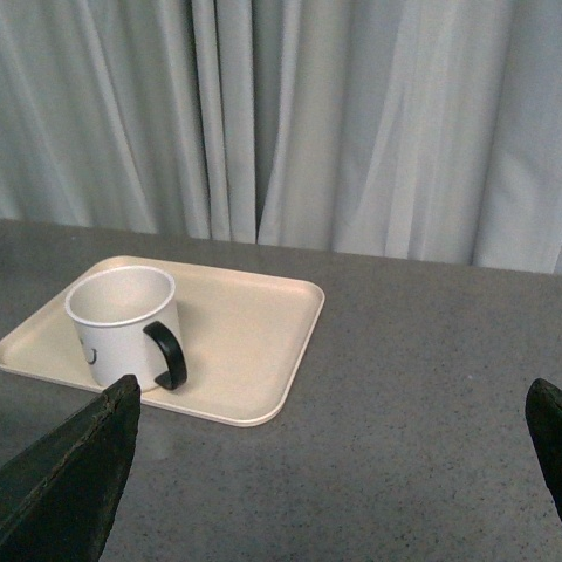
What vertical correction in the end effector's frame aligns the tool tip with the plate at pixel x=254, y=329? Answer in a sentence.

The gripper should go 0.226 m down.

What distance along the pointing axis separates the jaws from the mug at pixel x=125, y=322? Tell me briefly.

Around 0.236 m to go.

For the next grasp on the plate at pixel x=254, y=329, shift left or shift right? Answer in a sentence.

It's left for the plate at pixel x=254, y=329.

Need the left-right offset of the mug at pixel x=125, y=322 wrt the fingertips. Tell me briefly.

Approximately 0.146 m to the left.

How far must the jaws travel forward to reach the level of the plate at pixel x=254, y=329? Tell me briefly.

Still 0.342 m.

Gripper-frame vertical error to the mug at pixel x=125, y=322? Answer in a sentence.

Shift 0.145 m down.

